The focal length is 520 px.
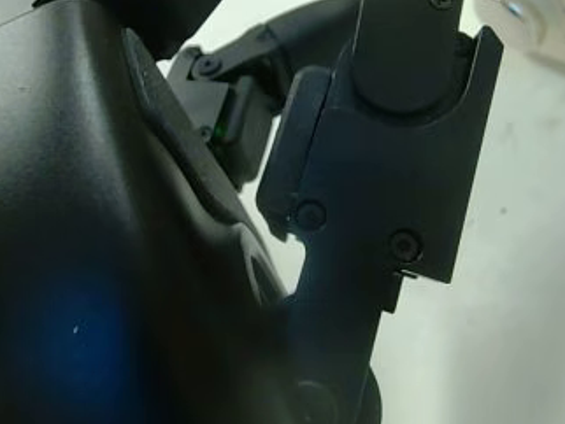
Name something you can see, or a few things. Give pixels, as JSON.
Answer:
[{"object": "knob", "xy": [518, 0]}]

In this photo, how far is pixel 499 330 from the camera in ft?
0.453

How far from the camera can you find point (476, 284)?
0.488ft

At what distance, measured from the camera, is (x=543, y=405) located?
0.123 meters

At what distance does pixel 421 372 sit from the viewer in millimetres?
146

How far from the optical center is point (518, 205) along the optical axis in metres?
0.153
